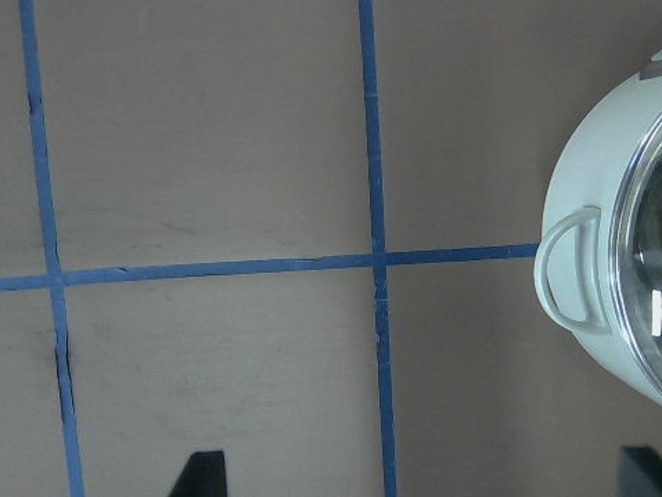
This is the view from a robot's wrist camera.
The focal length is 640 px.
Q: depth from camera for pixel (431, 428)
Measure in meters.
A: 0.493 m
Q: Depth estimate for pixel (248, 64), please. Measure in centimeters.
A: 46.1 cm
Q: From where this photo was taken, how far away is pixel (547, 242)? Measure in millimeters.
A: 353 mm
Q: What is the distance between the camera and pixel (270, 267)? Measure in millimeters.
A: 480 mm
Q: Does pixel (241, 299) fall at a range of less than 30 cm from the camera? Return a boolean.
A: False
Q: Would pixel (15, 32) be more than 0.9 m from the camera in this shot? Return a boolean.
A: False
